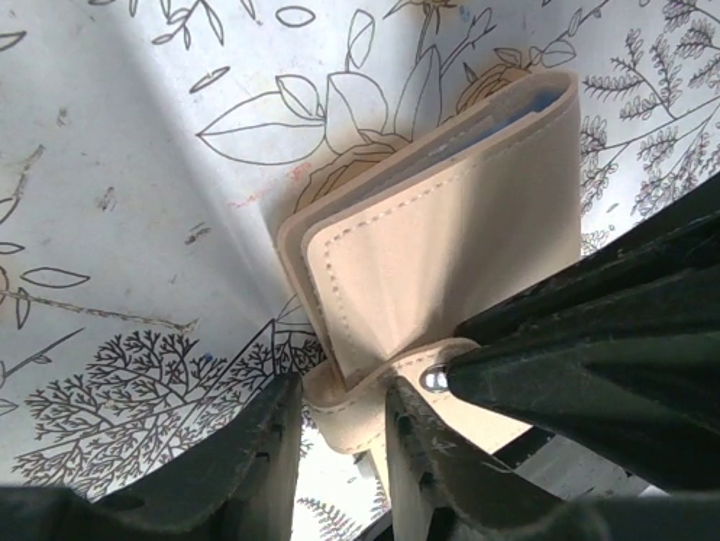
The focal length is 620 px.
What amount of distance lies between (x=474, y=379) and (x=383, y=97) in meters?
0.063

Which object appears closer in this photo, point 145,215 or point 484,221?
point 145,215

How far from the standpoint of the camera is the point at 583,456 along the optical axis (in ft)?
0.896

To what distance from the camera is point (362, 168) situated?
5.28 inches

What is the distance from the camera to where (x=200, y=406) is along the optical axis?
0.137 metres

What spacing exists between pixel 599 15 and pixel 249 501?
0.459 feet

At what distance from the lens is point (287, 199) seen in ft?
0.415

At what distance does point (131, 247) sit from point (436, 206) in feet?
0.201

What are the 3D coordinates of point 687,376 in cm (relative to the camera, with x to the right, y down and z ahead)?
(6.2, 2.0, 11.7)

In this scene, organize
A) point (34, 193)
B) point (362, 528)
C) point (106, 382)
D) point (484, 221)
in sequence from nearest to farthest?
point (34, 193)
point (106, 382)
point (484, 221)
point (362, 528)

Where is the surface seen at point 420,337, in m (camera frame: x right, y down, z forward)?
(0.014, 0.016, 0.147)

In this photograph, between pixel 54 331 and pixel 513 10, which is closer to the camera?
pixel 54 331

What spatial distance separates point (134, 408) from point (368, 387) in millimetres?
52

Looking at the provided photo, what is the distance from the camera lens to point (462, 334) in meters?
0.150

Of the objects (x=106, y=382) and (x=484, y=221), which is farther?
(x=484, y=221)

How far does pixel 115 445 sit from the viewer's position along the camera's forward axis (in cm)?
12.8

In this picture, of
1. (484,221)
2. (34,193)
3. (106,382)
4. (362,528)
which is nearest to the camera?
(34,193)

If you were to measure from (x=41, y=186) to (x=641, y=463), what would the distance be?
0.421ft

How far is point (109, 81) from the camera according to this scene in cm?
9.8

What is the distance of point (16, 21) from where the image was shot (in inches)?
3.44

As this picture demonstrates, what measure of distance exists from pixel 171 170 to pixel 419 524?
0.235 feet

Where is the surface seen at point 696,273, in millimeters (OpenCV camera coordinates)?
(58, 1, 107)

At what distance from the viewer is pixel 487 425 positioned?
0.181 m
